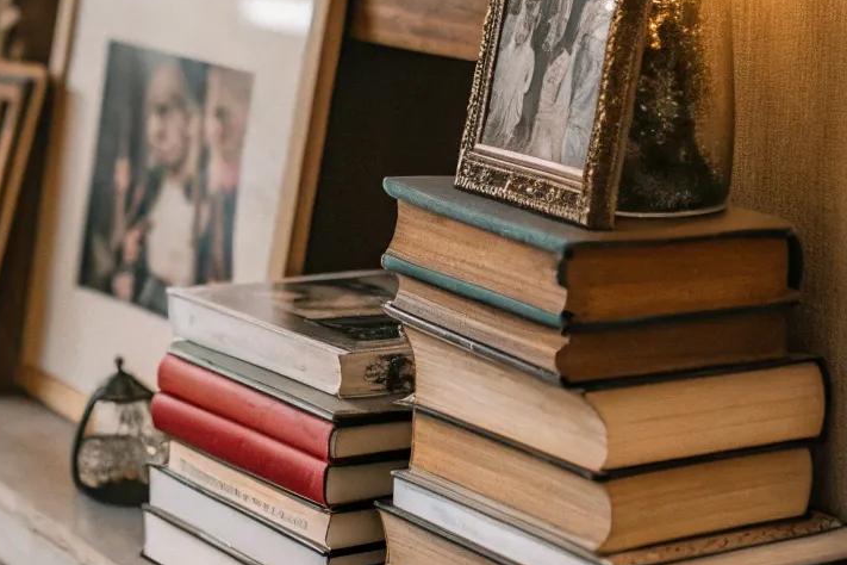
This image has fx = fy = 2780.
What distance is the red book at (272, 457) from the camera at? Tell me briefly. 1.6 m, roughly.
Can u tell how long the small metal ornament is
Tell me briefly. Around 0.1 m long.
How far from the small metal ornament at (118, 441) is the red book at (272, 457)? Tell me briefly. Somewhere around 0.3 m.
